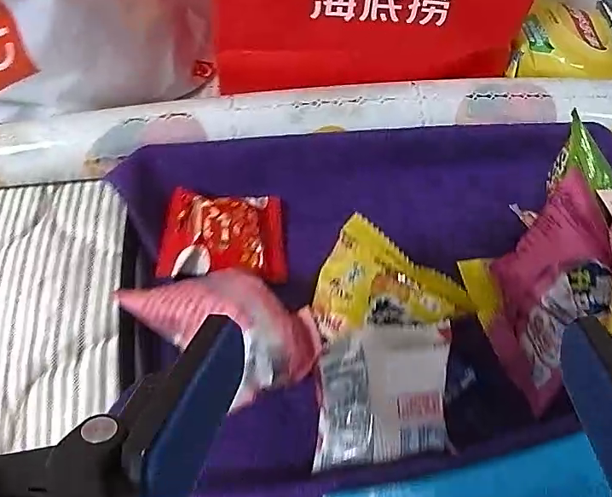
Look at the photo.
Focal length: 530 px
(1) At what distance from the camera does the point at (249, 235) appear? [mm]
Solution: Approx. 287 mm.
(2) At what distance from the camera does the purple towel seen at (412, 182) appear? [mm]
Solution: Approx. 334 mm.
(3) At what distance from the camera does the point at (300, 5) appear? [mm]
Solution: Approx. 320 mm.
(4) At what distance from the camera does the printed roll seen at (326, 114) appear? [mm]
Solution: Approx. 322 mm.
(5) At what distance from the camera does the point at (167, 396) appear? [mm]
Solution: Approx. 88 mm.
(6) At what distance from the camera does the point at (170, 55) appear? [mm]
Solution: Approx. 356 mm.
